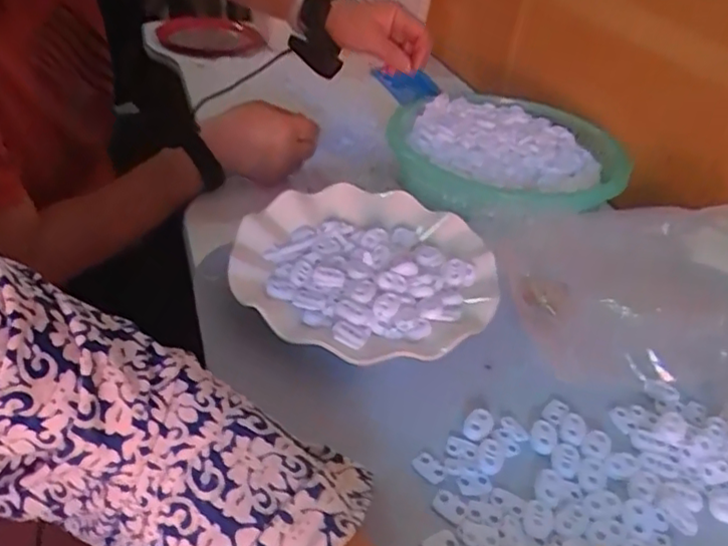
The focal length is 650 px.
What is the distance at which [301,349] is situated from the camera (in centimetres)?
39.3

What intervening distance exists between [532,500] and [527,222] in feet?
0.953

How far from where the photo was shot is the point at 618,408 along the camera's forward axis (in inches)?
16.12

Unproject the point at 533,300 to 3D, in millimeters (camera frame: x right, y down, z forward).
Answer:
(120, 19, 455)

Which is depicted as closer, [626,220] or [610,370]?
[610,370]

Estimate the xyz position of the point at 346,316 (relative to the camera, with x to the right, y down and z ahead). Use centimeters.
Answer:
(-1.1, 2.8, 41.6)

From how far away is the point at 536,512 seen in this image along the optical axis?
343 millimetres

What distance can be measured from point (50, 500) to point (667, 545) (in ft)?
0.994

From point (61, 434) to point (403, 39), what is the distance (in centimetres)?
59.4

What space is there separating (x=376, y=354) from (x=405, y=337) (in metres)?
0.030

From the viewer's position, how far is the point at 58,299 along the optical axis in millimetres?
271

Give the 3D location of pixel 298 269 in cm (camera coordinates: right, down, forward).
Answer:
(-4.5, -0.2, 45.0)

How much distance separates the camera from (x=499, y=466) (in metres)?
0.365

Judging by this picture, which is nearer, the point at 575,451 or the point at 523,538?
the point at 523,538

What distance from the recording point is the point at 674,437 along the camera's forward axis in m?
0.389

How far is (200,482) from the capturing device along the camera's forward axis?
11.10 inches

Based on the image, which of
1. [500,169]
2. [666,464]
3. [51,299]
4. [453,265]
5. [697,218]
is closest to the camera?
[51,299]

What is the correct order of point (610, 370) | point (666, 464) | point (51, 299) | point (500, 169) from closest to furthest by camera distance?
point (51, 299)
point (666, 464)
point (610, 370)
point (500, 169)

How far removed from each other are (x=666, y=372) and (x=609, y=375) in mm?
37

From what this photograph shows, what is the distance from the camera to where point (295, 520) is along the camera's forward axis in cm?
27.0

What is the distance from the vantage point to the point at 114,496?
0.951 ft

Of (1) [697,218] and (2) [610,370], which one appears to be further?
(1) [697,218]

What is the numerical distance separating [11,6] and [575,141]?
603 millimetres
